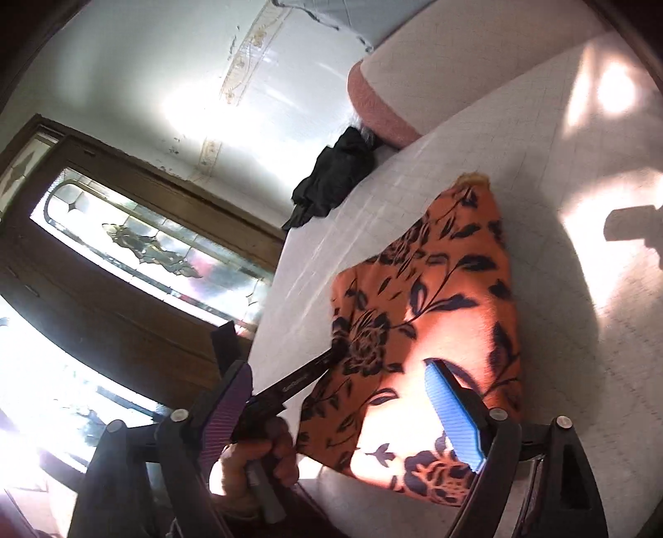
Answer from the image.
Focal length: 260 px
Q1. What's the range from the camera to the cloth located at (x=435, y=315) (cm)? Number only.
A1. 19.0

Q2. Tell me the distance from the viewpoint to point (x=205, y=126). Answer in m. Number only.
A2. 0.859

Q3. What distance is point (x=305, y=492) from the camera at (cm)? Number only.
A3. 27.2

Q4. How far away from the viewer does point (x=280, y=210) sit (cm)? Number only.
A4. 131.6

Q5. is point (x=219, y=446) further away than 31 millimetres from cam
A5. yes

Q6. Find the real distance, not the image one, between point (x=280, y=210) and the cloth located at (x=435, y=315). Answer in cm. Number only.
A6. 127.4

